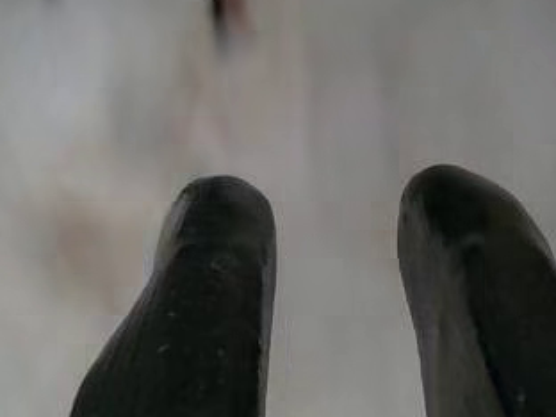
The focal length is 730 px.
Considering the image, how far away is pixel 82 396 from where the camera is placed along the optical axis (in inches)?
2.51

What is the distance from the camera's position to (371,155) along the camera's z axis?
2.803 ft

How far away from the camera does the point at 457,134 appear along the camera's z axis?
0.837 meters

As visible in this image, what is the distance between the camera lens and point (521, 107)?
0.831 m

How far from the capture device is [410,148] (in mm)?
844

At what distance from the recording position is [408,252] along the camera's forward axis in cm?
9.9

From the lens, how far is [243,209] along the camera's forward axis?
8.4cm

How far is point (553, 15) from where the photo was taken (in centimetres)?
86.7
